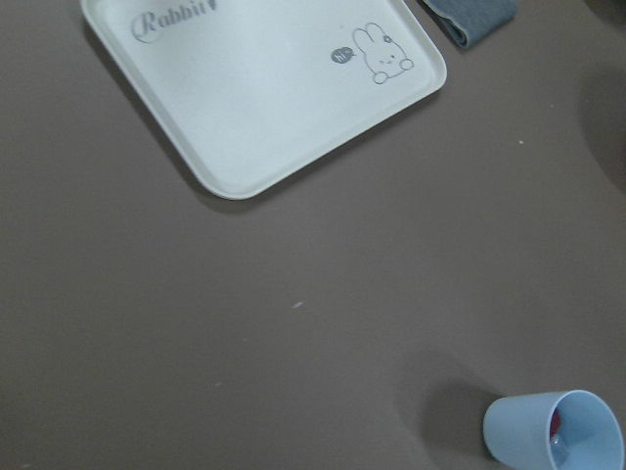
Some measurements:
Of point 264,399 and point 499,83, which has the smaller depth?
point 264,399
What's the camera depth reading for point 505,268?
~46.2 centimetres
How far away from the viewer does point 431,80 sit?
~49.3 centimetres
